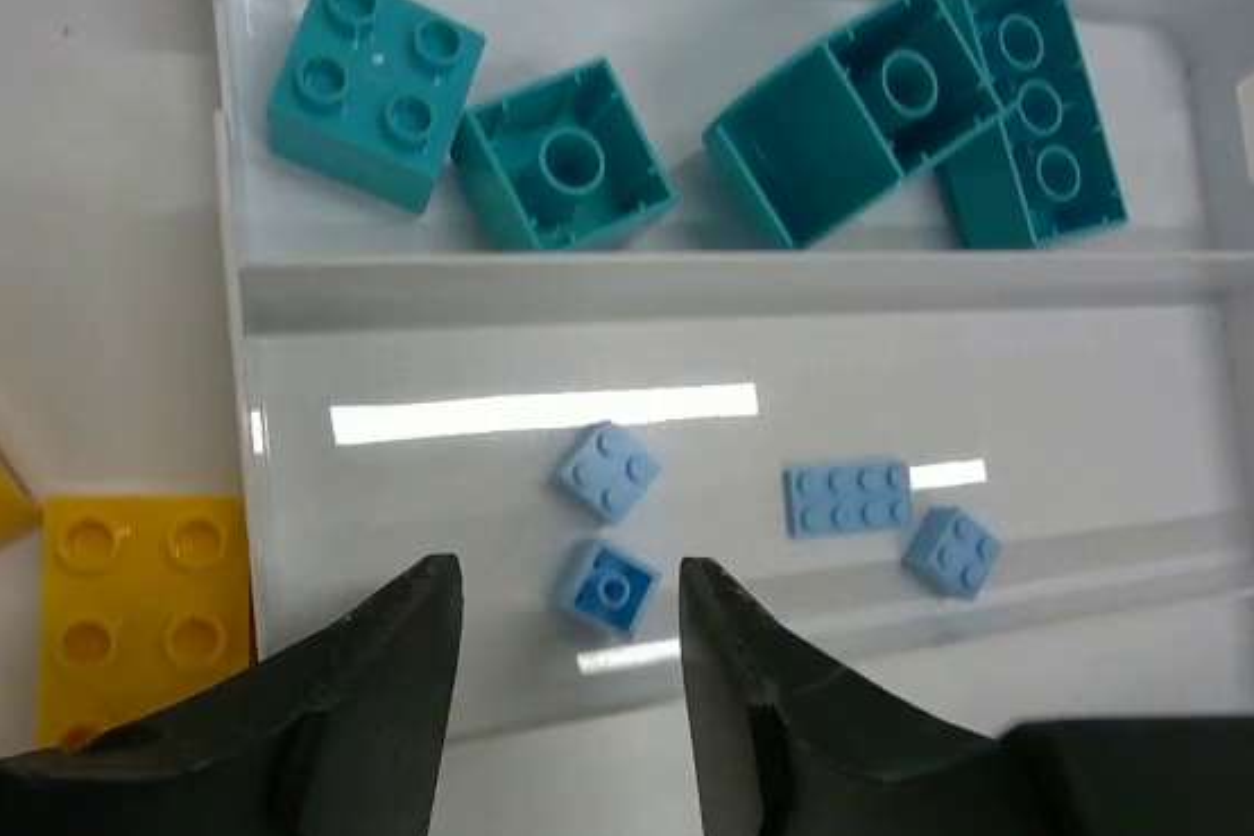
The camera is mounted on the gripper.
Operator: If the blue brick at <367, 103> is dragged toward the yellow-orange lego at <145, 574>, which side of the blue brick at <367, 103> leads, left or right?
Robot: left
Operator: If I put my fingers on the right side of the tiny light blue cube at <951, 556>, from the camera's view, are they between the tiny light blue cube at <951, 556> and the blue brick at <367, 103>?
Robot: no
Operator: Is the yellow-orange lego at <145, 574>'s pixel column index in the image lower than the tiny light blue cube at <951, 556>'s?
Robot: yes
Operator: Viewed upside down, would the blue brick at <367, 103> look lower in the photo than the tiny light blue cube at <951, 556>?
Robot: yes
